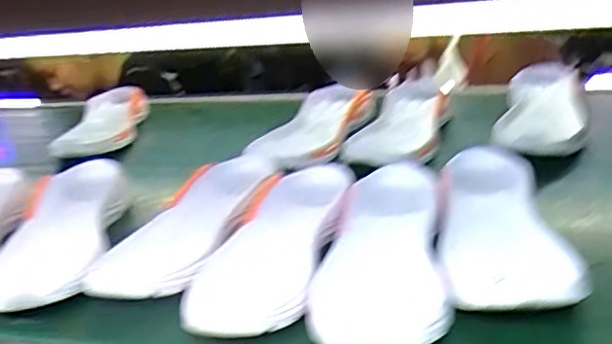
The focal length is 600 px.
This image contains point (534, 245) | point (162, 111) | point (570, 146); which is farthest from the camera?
point (162, 111)

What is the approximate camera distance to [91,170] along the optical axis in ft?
2.37

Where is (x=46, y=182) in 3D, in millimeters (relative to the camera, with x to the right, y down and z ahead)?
(-295, 12, 677)

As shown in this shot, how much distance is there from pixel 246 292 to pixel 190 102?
0.64m

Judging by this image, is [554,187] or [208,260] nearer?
[208,260]

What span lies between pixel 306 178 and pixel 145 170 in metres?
0.25

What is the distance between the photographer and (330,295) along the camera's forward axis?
1.534ft

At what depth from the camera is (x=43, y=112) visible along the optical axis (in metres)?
1.16

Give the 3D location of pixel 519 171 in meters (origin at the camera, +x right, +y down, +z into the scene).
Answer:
(0.205, 0.000, 0.575)

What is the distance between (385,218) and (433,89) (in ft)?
1.26

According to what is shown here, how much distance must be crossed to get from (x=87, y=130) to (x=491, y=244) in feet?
2.16

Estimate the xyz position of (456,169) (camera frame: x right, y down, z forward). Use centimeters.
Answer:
(14.9, -0.2, 59.1)

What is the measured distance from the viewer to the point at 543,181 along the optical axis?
2.050ft

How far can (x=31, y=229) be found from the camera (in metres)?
0.63

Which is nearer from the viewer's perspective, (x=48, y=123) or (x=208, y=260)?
(x=208, y=260)

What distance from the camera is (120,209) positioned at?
2.152 ft

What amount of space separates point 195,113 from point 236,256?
0.53 meters

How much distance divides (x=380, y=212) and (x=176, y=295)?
0.621 ft

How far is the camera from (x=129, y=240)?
570 millimetres

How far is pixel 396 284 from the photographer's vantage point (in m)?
0.49

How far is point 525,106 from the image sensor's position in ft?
2.61

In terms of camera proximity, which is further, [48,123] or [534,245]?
[48,123]

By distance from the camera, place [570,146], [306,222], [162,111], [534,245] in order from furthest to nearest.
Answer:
[162,111], [570,146], [306,222], [534,245]
